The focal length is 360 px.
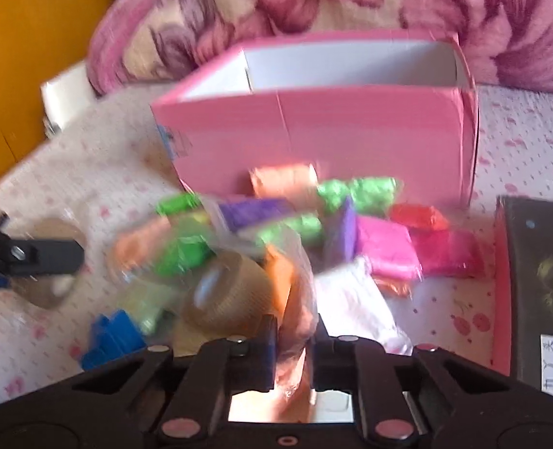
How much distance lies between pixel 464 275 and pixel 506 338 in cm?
7.1

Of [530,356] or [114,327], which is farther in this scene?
[114,327]

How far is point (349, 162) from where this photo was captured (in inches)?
10.84

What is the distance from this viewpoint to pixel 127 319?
0.219 m

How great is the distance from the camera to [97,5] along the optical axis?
3.841ft

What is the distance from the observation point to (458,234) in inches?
9.10

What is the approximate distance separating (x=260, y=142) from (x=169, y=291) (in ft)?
0.462

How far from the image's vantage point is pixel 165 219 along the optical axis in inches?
11.89

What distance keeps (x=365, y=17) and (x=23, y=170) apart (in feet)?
2.238

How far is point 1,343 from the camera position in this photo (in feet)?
0.804

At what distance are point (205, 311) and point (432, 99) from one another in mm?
194

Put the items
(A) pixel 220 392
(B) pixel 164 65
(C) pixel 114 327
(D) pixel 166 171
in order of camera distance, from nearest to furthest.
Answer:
(A) pixel 220 392 → (C) pixel 114 327 → (D) pixel 166 171 → (B) pixel 164 65

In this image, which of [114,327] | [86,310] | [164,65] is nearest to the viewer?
[114,327]

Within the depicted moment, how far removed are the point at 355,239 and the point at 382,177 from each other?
83 millimetres

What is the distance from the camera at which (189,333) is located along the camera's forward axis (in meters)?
0.174

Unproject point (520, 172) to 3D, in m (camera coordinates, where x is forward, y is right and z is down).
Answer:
(0.290, 0.236, -0.053)

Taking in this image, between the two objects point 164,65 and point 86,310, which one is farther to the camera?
point 164,65

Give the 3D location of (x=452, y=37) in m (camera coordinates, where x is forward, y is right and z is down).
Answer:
(0.329, 0.194, -0.212)

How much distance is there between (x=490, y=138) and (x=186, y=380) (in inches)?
15.66

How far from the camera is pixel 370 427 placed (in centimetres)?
5.4

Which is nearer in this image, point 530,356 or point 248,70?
point 530,356

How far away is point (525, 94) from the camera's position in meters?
0.426

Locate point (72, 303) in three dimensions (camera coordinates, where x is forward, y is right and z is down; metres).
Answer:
(0.269, -0.175, 0.066)
